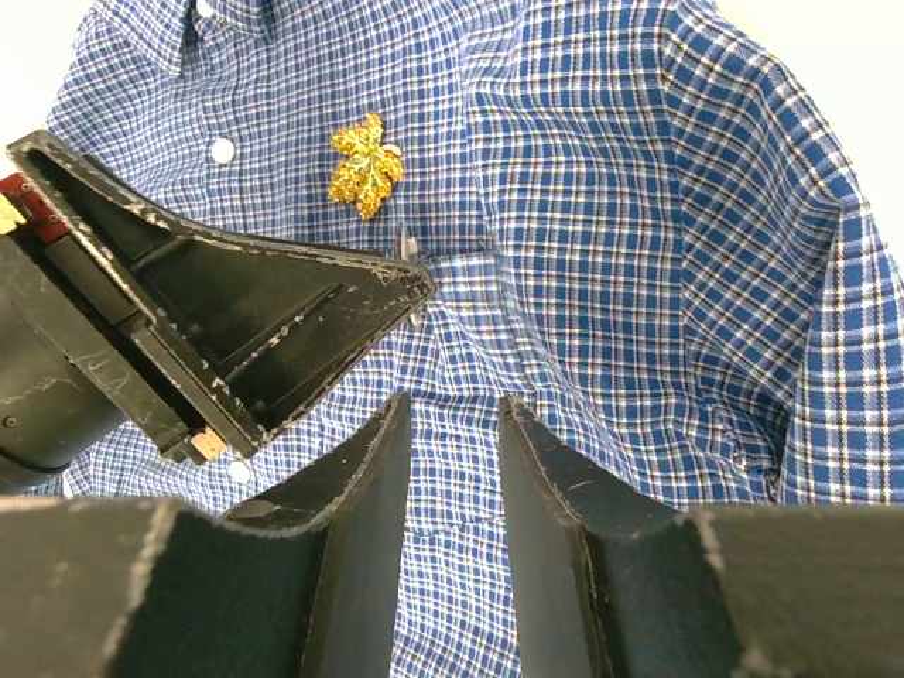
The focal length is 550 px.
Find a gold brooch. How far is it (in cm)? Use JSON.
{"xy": [362, 180], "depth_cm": 24.1}
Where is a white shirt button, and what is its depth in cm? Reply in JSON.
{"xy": [223, 149], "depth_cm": 28.6}
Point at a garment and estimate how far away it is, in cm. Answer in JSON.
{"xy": [632, 205], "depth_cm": 16.3}
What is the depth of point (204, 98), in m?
0.290
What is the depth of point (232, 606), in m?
0.042
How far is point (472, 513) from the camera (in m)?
0.231
